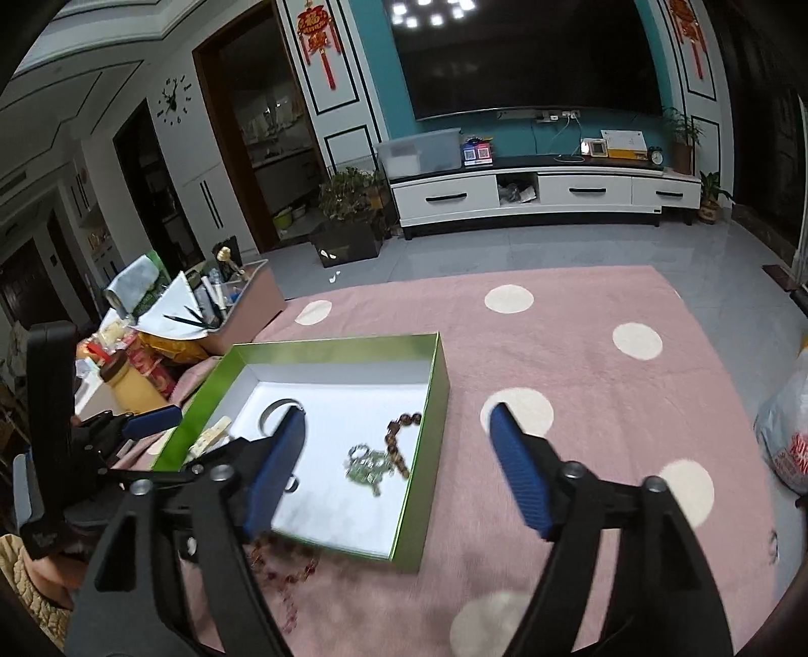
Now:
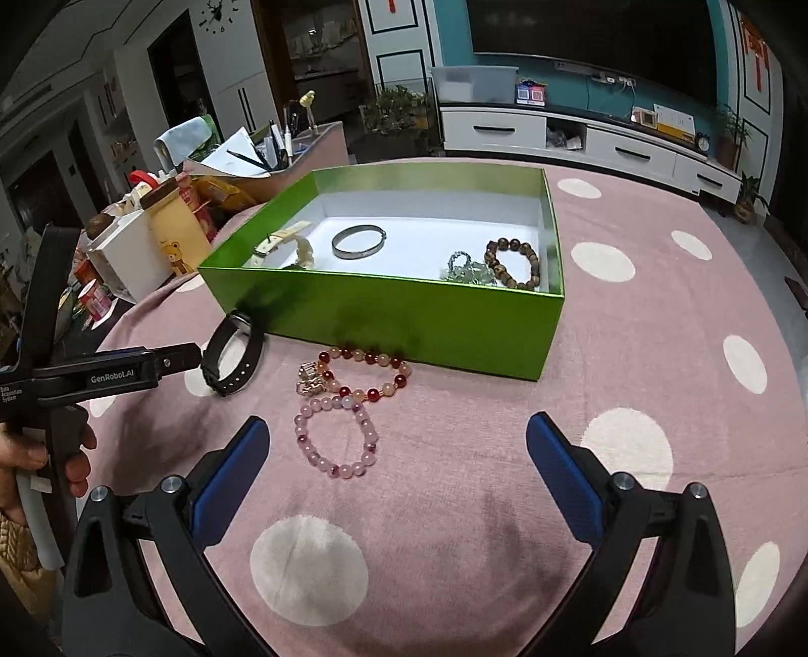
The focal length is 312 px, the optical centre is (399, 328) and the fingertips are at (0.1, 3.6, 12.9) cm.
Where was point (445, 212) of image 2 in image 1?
[356, 379]
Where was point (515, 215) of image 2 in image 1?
[422, 376]
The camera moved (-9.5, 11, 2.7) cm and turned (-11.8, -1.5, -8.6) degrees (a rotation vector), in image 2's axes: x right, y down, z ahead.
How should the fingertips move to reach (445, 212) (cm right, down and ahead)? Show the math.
Match in image 1: (356, 379)
Lens distortion: too large to triangulate
Depth by eye ≈ 33.3 cm
Right of the camera ≈ 5.2 cm
Down from the camera ≈ -13.1 cm
Offset = (right, down, depth) - fingertips = (5.2, -13.1, 33.3) - (0.1, 3.6, 12.9) = (5.1, -16.7, 20.4) cm
Between the fingers? no
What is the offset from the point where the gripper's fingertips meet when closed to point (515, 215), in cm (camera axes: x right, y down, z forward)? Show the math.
Match in image 1: (422, 376)
Lens distortion: too large to triangulate
Depth by eye ≈ 30.5 cm
Right of the camera ≈ 12.6 cm
Down from the camera ≈ -12.2 cm
Offset = (right, down, depth) - fingertips = (12.6, -12.2, 30.5) - (0.1, 3.6, 12.9) = (12.5, -15.8, 17.6) cm
Between the fingers? no
